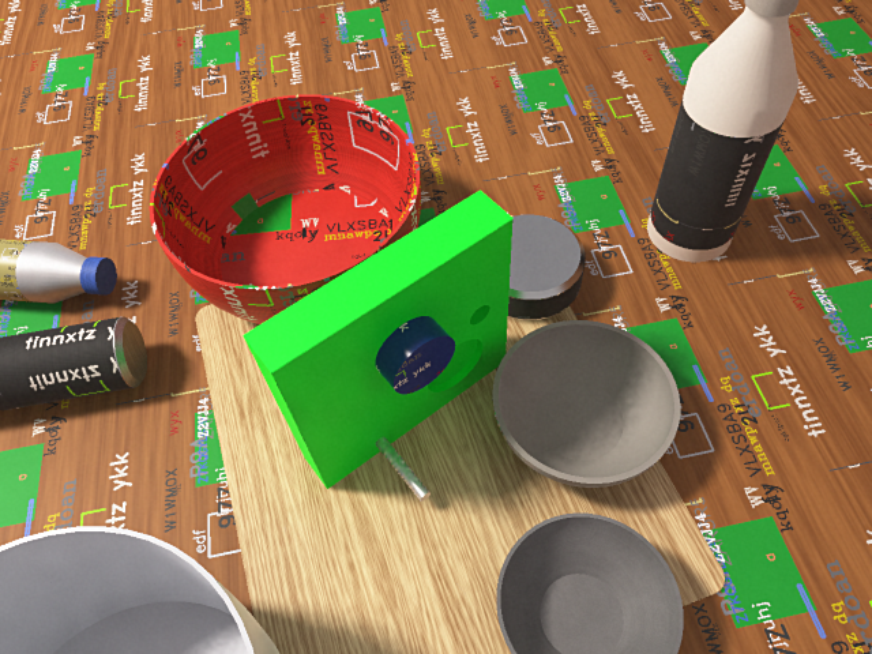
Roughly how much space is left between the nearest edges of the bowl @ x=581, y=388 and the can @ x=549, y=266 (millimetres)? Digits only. 28
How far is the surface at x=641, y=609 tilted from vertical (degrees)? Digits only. 43
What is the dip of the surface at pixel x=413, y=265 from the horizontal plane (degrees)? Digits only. 0
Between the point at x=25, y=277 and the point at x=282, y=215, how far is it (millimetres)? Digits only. 206
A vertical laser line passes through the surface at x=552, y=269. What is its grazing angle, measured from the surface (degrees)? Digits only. 90
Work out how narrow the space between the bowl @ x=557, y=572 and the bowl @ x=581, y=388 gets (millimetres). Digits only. 18
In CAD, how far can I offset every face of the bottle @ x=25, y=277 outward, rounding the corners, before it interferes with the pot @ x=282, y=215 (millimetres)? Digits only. 60
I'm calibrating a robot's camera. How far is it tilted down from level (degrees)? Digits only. 56
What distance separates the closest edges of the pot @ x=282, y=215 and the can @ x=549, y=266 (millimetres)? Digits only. 48
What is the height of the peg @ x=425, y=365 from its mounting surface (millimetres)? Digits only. 18
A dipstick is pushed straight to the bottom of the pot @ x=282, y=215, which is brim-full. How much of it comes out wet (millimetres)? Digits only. 81
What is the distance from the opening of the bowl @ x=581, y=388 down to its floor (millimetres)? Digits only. 35
